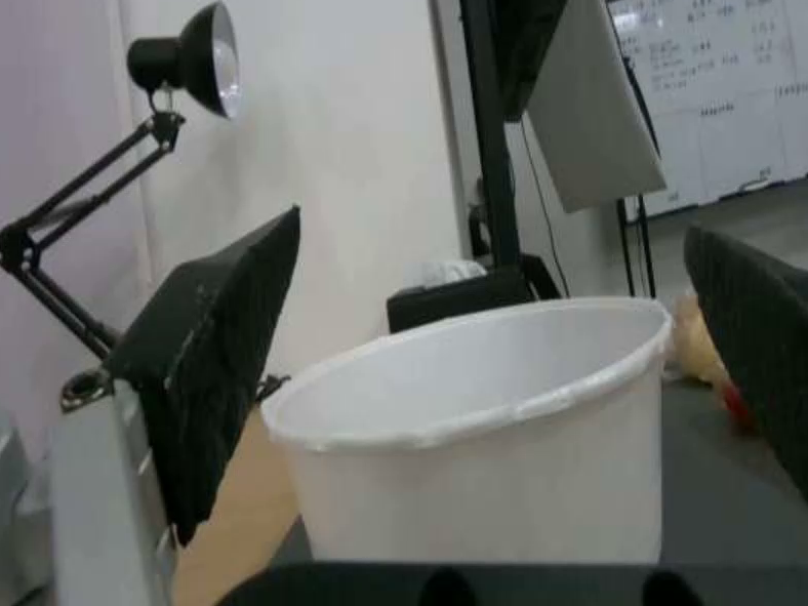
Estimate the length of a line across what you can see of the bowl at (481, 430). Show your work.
Actual span ≈ 19.2 cm
Edge pixels: (269, 430), (660, 430)
Apparent span = 660 - 269 = 391 px
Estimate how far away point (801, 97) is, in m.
2.694
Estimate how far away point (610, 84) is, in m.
1.695
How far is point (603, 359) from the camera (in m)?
0.331
